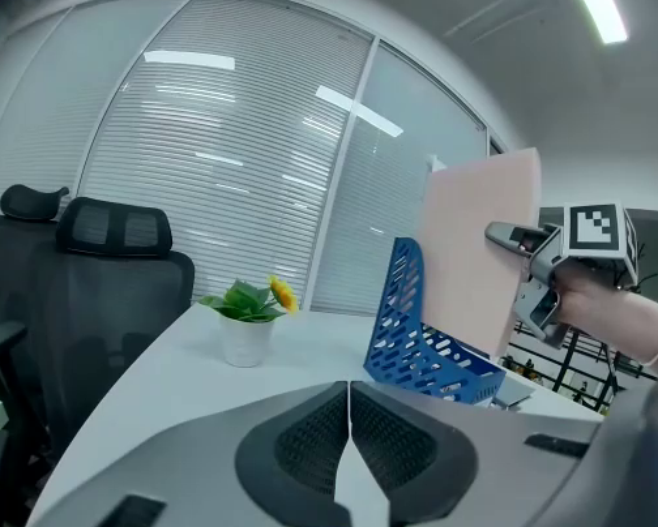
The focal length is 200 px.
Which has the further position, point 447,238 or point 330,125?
point 330,125

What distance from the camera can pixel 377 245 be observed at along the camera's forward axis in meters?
0.923

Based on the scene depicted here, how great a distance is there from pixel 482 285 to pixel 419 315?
0.110 meters

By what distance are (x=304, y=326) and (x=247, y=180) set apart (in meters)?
0.579

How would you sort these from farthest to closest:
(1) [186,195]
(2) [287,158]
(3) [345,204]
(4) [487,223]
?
(3) [345,204], (2) [287,158], (1) [186,195], (4) [487,223]

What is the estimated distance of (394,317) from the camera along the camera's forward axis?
0.348 metres

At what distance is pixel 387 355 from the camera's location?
33.9 centimetres

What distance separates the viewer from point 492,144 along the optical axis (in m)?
1.285

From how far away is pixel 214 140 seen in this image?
65.8cm

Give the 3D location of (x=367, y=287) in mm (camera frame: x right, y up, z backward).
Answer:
(183, -114, -920)

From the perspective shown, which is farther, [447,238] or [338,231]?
[338,231]

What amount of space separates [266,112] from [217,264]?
25.06 inches

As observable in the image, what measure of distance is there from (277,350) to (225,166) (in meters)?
0.683

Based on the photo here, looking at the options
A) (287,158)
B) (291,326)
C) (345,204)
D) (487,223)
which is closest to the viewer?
(487,223)

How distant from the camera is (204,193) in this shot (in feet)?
2.185

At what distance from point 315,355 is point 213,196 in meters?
0.661

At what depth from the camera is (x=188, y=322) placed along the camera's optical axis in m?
0.432

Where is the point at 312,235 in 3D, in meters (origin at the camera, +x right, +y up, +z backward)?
(-0.068, 0.116, -0.816)

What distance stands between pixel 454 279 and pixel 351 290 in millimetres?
636

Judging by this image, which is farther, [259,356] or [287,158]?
[287,158]

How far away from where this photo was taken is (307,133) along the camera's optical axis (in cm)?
77.4

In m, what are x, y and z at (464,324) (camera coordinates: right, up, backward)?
(0.194, -0.084, -0.237)

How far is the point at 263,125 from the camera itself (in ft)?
2.337
